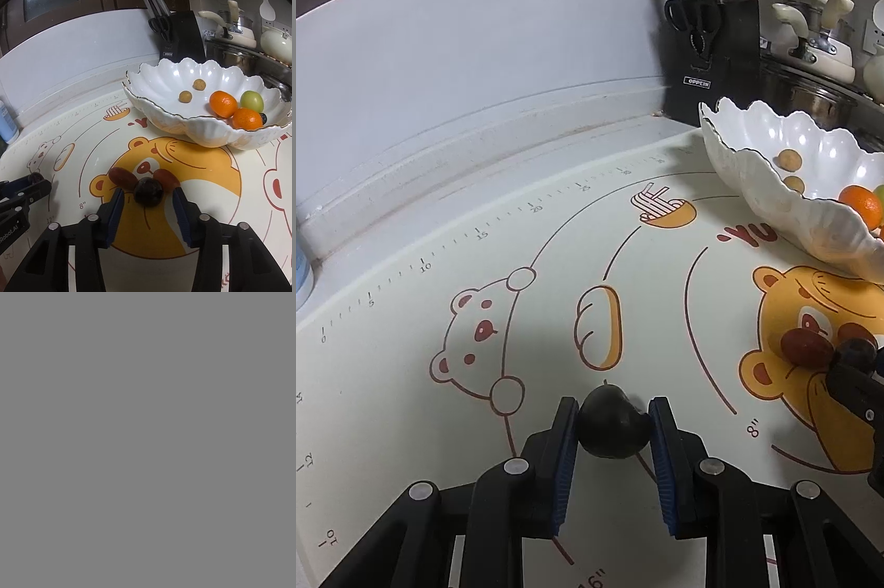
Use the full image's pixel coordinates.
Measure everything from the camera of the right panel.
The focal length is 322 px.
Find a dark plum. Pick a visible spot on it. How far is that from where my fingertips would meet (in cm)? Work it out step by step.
Where the fingertips would meet: at (612, 408), depth ≈ 13.1 cm
Dark plum: at (613, 428), depth ≈ 10.4 cm
Forward = object depth - fingertip depth = 10.4 - 13.1 = -2.7 cm
Right of the fingertips ≈ 0.0 cm
Down from the fingertips ≈ 0.0 cm
Straight-line distance = √(forward² + right² + down²) = √((-2.7)² + 0.0² + 0.0²) = 2.7 cm
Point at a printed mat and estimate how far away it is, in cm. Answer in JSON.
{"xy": [408, 305], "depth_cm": 18.0}
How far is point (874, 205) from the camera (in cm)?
19.9
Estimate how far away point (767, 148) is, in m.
0.29
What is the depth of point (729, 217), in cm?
23.9
